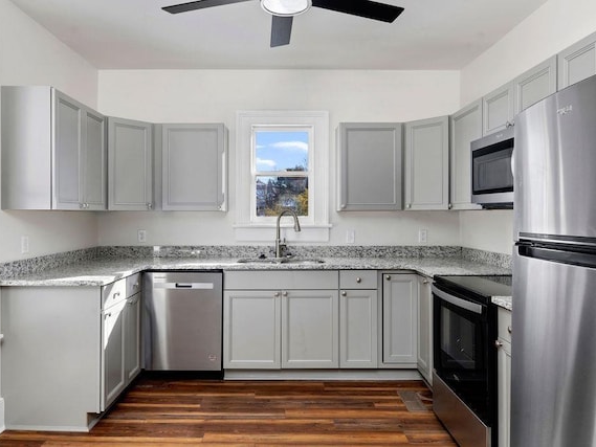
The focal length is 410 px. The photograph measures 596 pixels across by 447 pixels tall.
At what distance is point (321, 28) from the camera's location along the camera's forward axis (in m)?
2.89

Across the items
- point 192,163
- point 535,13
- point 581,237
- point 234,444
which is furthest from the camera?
point 192,163

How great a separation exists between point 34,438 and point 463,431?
2410 millimetres

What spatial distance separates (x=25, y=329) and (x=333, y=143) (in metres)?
2.71

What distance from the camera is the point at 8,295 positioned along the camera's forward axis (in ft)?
7.78

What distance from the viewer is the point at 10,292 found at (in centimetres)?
237

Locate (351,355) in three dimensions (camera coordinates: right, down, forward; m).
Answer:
(0.41, 1.01, 3.13)

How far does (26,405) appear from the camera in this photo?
2375 mm

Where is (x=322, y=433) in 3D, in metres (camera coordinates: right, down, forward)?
(0.14, 1.24, 2.39)

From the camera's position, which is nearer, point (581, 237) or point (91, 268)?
point (581, 237)

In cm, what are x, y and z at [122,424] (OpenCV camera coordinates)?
(-108, 124, 248)

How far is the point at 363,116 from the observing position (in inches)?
147

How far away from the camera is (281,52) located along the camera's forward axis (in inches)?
130

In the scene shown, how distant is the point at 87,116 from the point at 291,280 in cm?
189

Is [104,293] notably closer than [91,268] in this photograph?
Yes

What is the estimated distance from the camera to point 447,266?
3099mm

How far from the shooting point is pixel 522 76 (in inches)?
90.0

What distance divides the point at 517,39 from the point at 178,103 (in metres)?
2.76

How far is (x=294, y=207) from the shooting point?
148 inches

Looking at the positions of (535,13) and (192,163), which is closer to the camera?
(535,13)

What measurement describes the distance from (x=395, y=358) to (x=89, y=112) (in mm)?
2902

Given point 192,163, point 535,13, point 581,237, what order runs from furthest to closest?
point 192,163 > point 535,13 > point 581,237

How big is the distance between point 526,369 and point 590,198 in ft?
2.21
